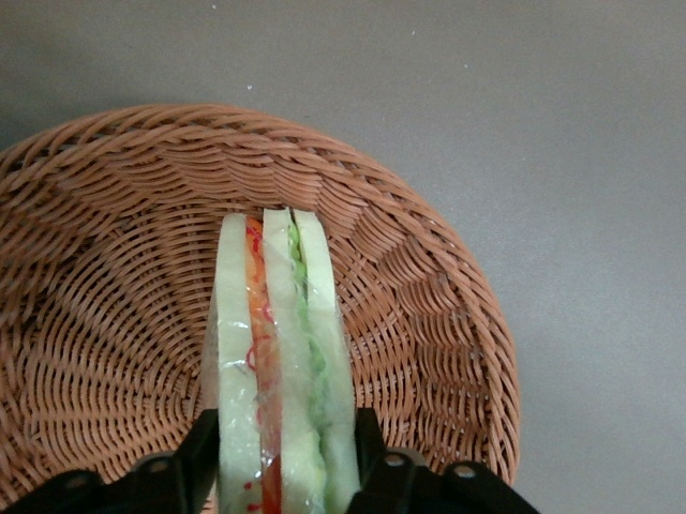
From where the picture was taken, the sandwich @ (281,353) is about 15.2 cm away.
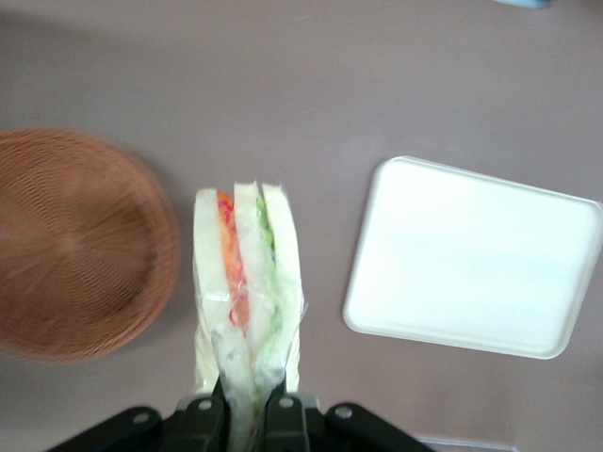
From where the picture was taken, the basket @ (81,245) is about 48.9 cm away.
